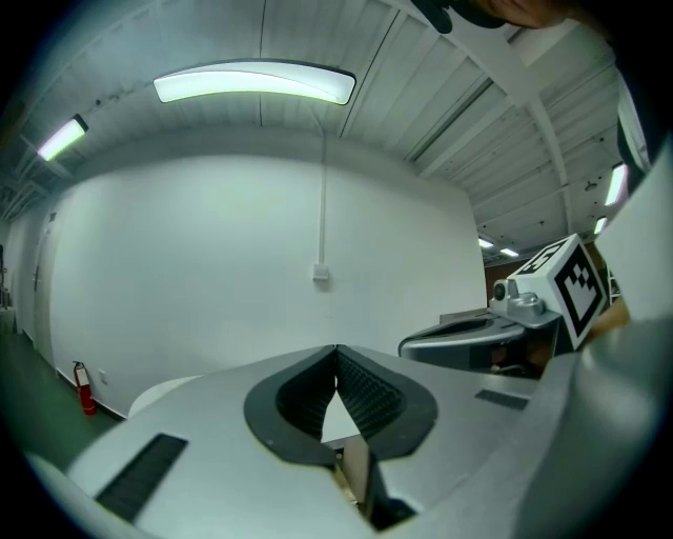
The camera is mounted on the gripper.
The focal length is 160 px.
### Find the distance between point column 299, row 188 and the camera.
98.4 centimetres

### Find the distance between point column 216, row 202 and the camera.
81.5 centimetres

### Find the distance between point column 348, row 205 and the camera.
106.4 centimetres

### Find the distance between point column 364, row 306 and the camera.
97.2 centimetres

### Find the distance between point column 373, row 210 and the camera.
112.2 centimetres

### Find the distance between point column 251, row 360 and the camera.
73.6 centimetres

